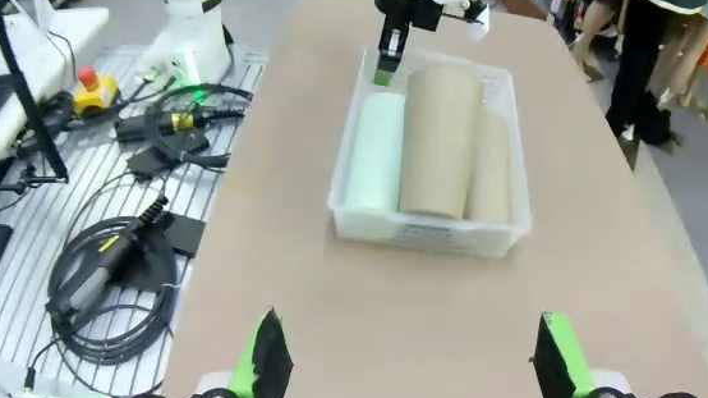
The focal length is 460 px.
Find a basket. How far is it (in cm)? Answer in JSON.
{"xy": [435, 234], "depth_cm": 48.6}
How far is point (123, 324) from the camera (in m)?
0.533
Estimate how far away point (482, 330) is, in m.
0.459
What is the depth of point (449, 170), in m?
0.453
